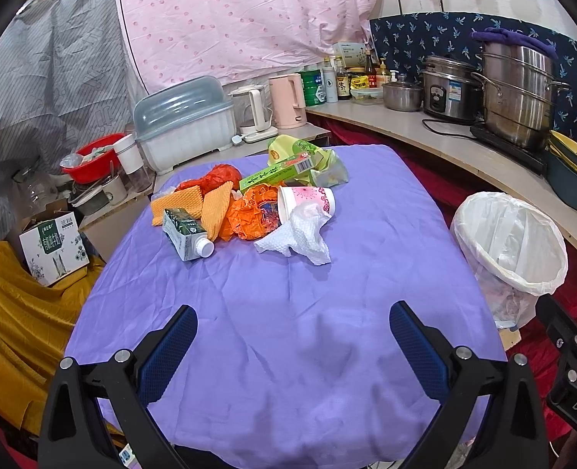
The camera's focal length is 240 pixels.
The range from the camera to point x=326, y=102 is 103.9 centimeters.
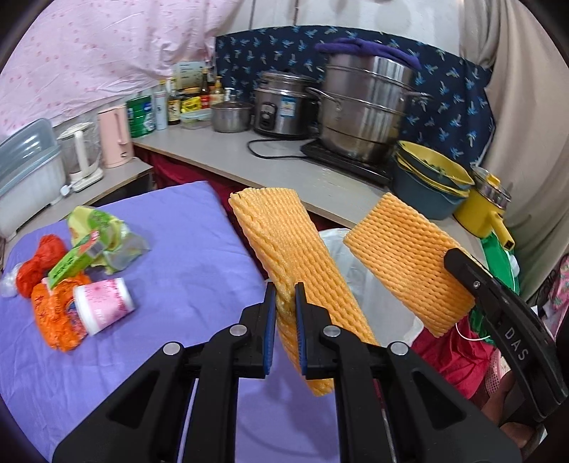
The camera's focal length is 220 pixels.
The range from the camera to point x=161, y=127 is 83.0 centimeters.
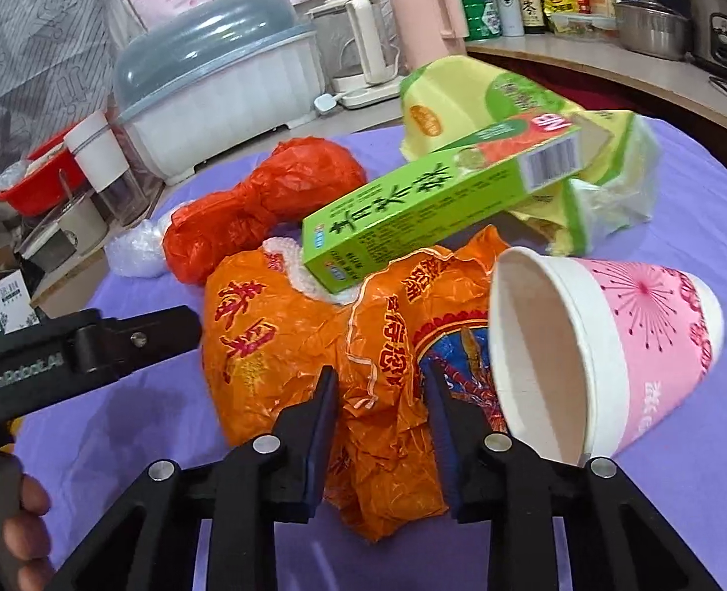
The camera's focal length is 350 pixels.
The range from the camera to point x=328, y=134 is 52.3 centimeters.
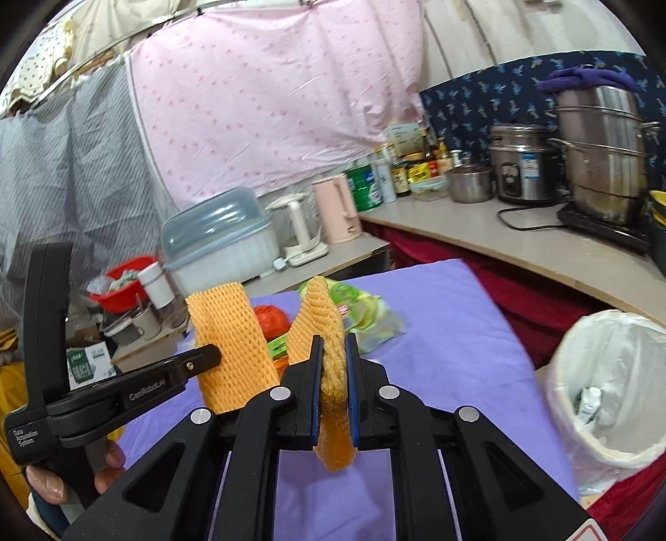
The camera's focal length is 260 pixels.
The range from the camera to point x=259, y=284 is 81.4 centimeters.
